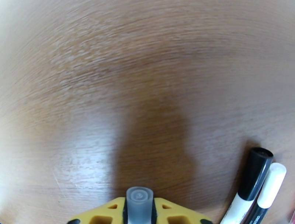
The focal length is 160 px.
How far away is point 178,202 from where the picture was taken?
8.8 cm

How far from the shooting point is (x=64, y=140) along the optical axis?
0.083 m

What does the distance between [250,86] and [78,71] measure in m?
0.090

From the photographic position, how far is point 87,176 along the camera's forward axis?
89mm

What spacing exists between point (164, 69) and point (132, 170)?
5.6 cm

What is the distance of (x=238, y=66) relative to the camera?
0.207 feet

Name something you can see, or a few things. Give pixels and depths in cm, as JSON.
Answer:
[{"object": "bench", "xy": [147, 73], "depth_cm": 6.9}]

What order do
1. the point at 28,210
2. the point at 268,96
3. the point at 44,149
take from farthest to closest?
the point at 28,210 → the point at 44,149 → the point at 268,96

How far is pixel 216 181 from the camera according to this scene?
82mm

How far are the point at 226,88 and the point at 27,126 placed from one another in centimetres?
12.4

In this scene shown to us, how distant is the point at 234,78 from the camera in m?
0.065

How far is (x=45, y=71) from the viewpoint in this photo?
73mm

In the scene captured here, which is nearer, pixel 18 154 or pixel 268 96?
pixel 268 96

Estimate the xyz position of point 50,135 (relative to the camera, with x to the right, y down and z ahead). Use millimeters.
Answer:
(-58, 8, 83)

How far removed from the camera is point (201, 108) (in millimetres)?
71

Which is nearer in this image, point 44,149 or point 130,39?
point 130,39

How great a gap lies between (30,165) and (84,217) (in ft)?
0.229

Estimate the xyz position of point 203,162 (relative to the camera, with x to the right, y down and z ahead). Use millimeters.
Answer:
(33, 21, 79)
